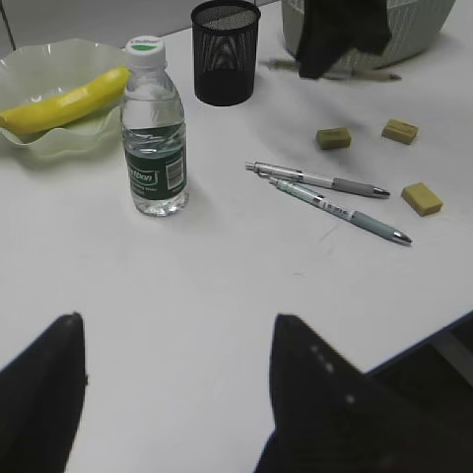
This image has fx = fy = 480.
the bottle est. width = 56 millimeters
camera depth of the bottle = 418 millimeters
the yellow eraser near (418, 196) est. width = 34 millimeters
